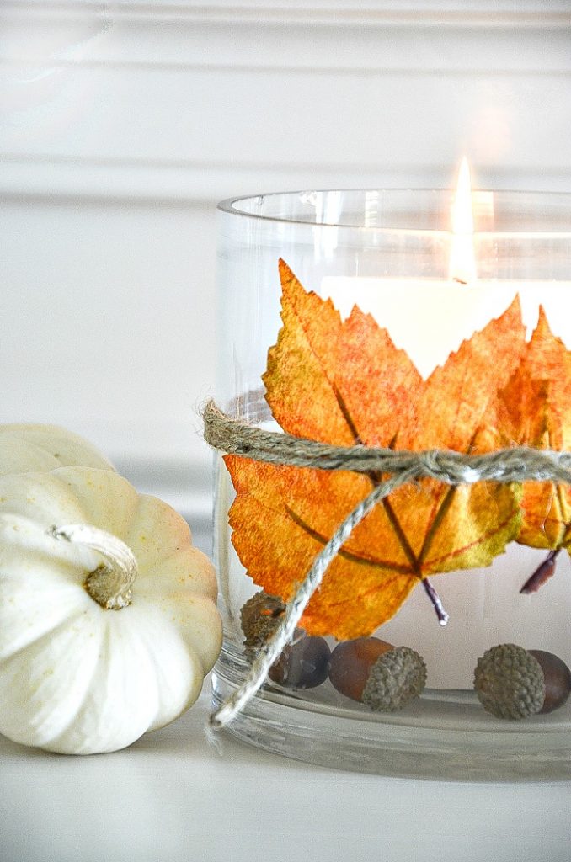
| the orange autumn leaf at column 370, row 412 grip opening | 75 millimetres |
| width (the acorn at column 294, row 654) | 16 millimetres |
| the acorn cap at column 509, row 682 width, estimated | 19 millimetres |
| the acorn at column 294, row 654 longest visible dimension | 29 millimetres |
